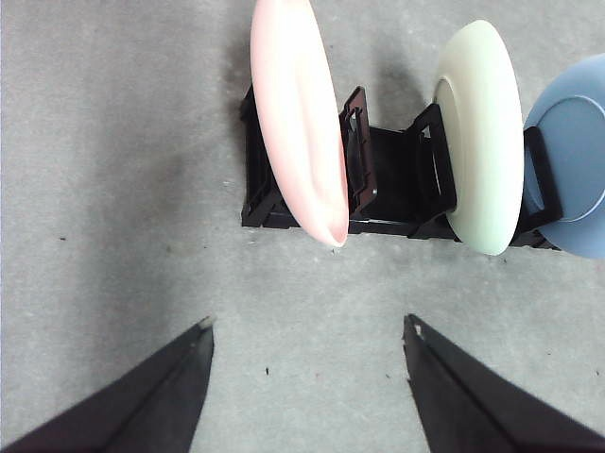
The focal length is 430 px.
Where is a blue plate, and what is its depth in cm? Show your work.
Position in the image: (568, 112)
Endpoints: (565, 71), (565, 250)
Size in pixels = 250 - 71 = 179 px
True size ≈ 17.5 cm
Distance from the camera = focal length * true size / size in pixels = 430 * 17.5 / 179 = 42.0 cm
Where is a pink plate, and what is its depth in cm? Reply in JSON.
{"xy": [295, 98], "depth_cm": 24.1}
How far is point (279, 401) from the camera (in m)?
0.335
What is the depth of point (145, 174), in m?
0.352
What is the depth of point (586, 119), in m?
0.390
